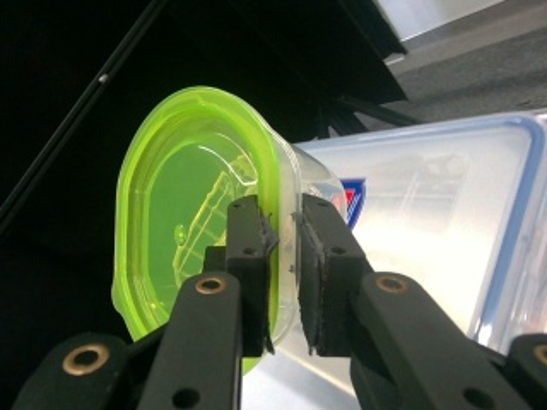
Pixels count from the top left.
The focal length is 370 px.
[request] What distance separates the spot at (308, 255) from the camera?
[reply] approximately 9.0 cm
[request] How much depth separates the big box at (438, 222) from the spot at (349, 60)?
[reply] approximately 135.2 cm
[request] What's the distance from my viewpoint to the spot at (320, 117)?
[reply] approximately 164.2 cm
